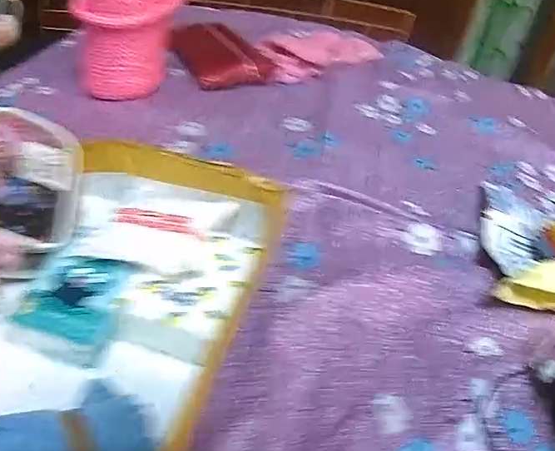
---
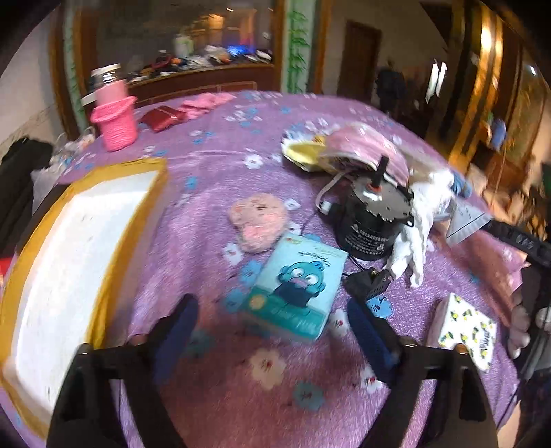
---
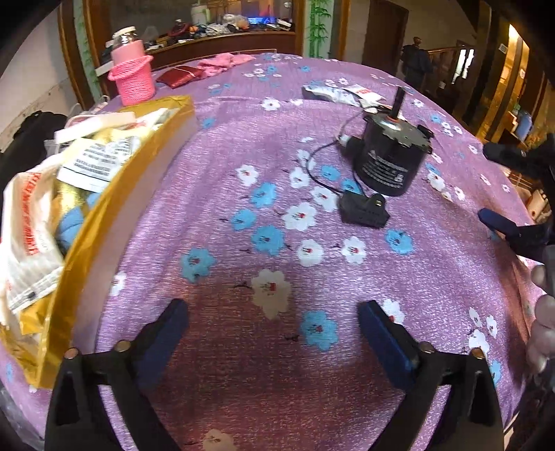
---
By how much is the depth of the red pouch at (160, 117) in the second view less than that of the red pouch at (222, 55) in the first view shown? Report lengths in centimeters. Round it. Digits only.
14
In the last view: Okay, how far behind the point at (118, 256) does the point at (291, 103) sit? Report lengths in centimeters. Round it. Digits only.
12
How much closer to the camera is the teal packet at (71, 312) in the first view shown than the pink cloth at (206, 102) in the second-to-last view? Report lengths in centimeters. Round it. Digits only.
20
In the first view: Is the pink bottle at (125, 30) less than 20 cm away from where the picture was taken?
Nope.
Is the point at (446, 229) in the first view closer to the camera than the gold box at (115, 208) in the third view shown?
Nope.
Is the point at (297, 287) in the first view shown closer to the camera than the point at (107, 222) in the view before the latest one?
Nope.
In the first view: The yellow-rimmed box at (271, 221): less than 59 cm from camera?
Yep.
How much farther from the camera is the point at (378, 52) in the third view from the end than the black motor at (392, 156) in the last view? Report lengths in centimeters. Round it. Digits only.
50
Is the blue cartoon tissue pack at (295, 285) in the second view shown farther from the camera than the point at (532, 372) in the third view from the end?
Nope.
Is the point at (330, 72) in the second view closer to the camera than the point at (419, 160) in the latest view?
Nope.
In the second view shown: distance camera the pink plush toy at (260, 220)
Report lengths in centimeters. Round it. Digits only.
17
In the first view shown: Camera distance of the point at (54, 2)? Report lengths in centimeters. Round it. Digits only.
122
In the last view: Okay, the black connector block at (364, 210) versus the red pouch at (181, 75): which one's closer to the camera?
black connector block
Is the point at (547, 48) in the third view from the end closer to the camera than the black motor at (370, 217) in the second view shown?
Nope.
